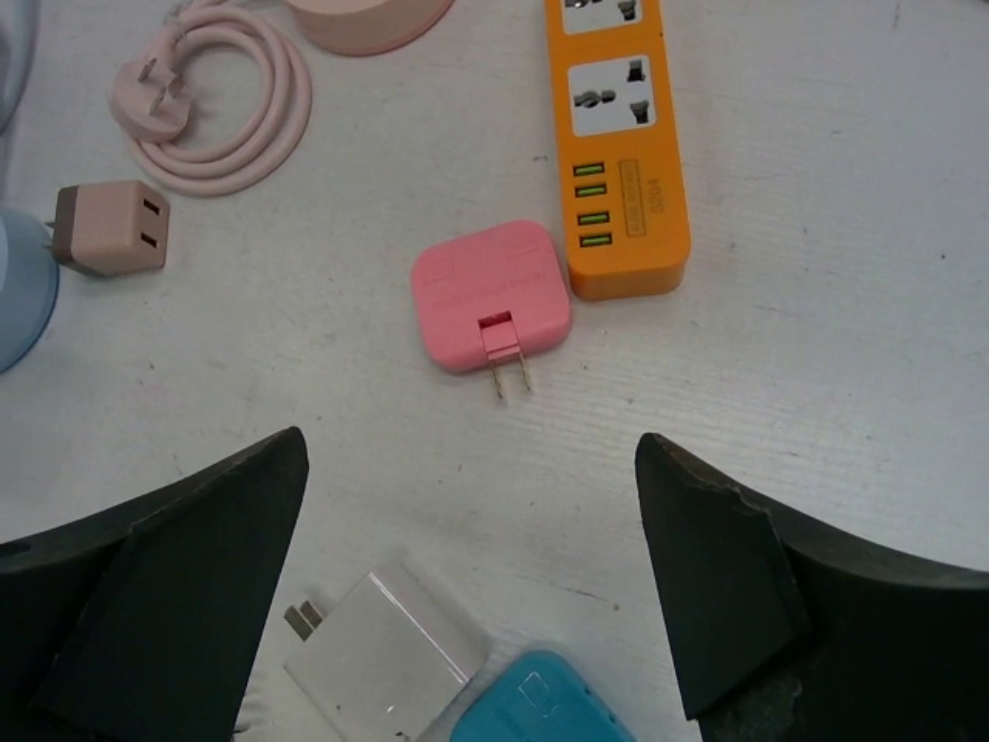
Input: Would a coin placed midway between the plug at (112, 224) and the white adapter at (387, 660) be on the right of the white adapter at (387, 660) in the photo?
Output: no
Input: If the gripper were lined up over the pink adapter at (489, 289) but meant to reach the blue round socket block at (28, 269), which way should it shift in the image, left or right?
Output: left
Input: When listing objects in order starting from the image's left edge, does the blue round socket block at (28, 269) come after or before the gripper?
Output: before
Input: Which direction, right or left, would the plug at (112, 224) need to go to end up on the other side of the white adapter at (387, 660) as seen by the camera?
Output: right
